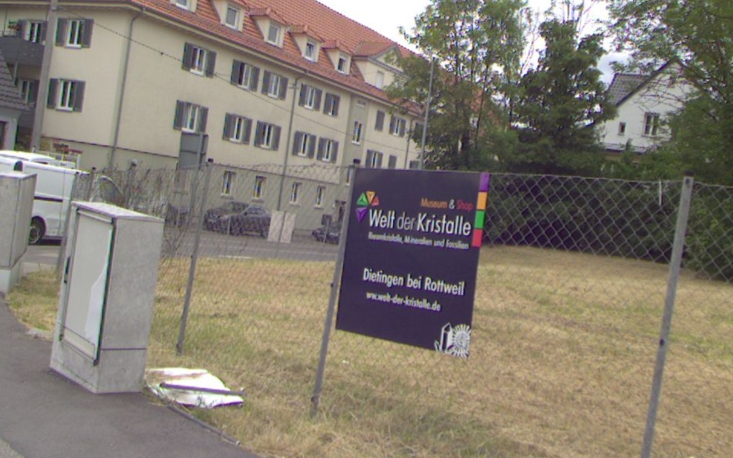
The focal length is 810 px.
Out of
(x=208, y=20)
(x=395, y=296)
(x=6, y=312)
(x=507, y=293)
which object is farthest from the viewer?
(x=208, y=20)

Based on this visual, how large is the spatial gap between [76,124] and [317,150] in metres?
17.3

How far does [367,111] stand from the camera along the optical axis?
184 ft

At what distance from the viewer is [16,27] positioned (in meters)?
39.5

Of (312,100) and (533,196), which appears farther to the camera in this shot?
(312,100)

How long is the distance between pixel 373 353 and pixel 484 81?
27002 millimetres

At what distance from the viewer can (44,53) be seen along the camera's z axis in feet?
126

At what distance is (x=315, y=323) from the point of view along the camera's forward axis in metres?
8.63

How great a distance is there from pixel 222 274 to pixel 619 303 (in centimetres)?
655

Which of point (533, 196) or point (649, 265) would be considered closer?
point (649, 265)

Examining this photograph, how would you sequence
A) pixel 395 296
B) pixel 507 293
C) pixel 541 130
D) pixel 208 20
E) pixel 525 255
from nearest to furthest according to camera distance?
pixel 395 296, pixel 507 293, pixel 525 255, pixel 541 130, pixel 208 20

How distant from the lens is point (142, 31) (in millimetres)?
37396

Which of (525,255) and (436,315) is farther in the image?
(525,255)

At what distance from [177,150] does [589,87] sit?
65.7 feet

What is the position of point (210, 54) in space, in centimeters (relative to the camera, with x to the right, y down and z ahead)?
(-806, -864, 4159)

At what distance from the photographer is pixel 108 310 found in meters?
5.00

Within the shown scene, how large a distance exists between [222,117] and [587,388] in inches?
1513

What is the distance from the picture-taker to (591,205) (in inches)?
1392

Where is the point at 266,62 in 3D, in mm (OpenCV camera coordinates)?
(-5651, -9031, 45402)

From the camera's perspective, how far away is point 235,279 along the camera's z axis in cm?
1300

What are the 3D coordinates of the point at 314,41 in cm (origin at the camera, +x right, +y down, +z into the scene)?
(-323, -1134, 5067)

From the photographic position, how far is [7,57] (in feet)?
123

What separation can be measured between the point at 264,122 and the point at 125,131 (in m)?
10.6
